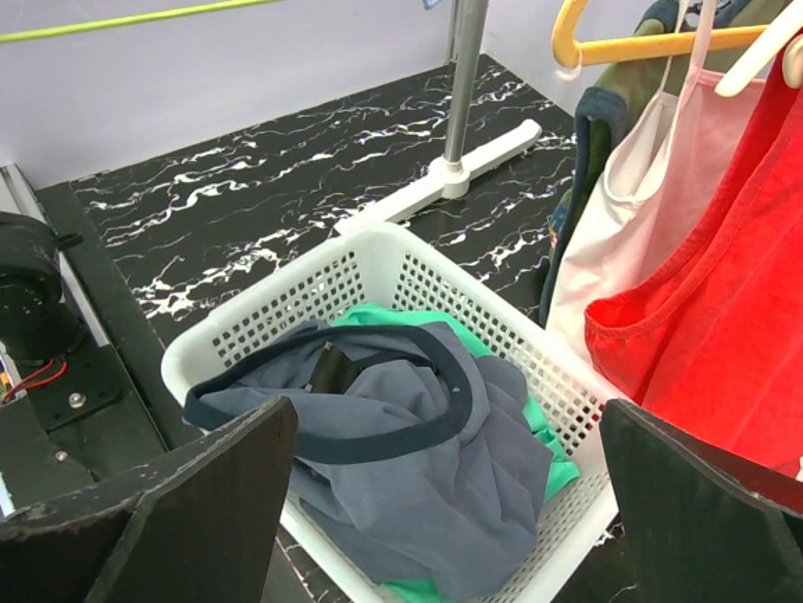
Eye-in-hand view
The gripper backs away from the red cloth at pixel (755, 336) by moving to the left.
The sideways direction that takes the gripper toward the white basket at pixel (381, 264) is left.
Considering only the image's vertical axis, the way the green garment at pixel (418, 591) lies from the white basket at pixel (381, 264) is down.
the on-screen vertical direction for getting the green garment at pixel (418, 591) to the red cloth at pixel (755, 336) is up
Relative to the green garment at pixel (418, 591), the gripper is on the right.
Camera depth of the white basket at pixel (381, 264) relative to the red cloth at pixel (755, 336): farther.
